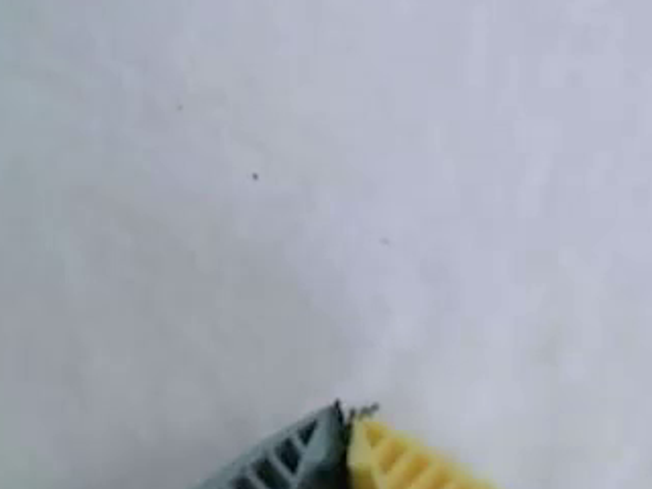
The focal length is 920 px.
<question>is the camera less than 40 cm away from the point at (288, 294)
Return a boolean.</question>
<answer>True</answer>
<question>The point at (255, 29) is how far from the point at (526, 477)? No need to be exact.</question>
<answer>10 cm.</answer>
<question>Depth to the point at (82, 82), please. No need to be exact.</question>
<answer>17 cm.</answer>
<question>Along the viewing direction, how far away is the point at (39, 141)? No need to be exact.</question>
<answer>17 cm.</answer>
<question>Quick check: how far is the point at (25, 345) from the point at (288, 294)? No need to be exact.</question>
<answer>5 cm.</answer>
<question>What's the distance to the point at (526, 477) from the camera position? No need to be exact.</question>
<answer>15 cm.</answer>
